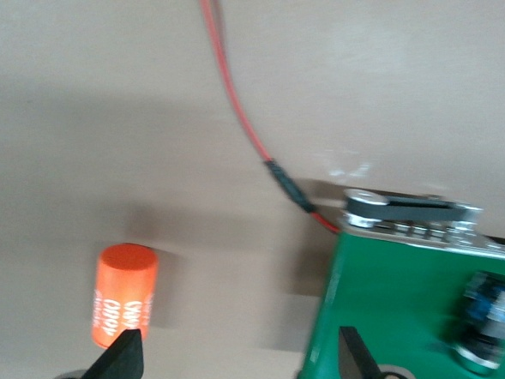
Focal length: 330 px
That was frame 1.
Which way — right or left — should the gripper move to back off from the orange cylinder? right
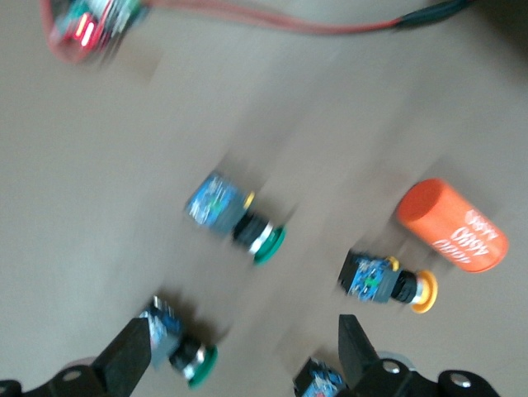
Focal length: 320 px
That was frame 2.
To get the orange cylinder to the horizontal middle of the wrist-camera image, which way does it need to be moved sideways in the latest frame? left
